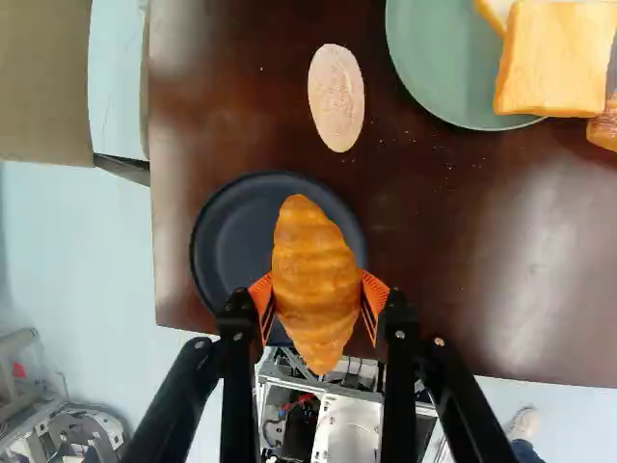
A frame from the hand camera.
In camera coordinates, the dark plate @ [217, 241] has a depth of 33.8 centimeters.
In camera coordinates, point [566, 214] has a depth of 29.1 centimeters.
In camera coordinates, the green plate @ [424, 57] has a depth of 26.8 centimeters.
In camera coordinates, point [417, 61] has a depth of 26.8 centimeters.
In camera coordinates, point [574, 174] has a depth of 28.2 centimeters.
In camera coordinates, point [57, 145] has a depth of 41.4 centimeters.
